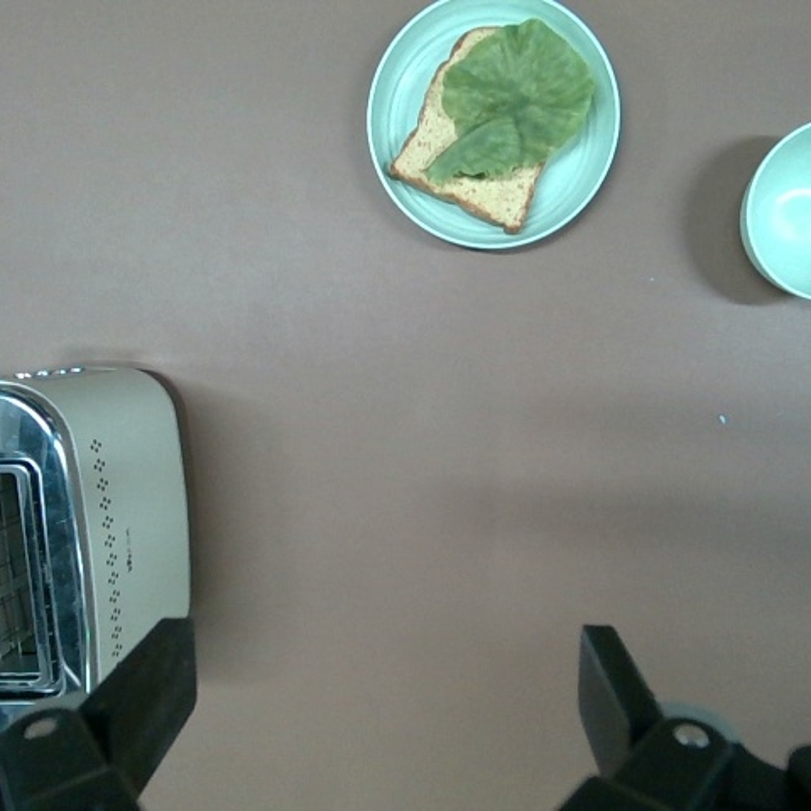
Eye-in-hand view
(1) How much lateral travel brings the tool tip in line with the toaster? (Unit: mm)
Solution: 226 to the left
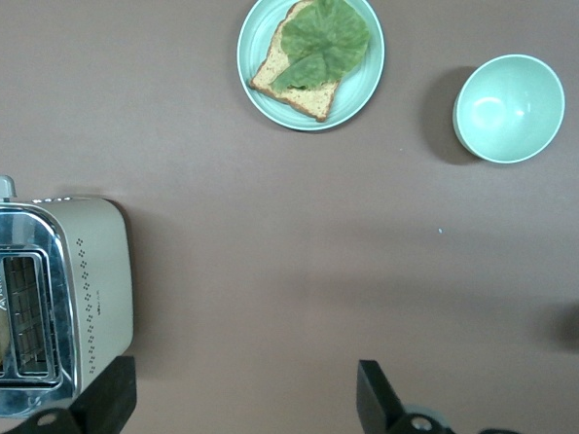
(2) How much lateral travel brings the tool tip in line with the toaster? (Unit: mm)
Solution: 225 to the left
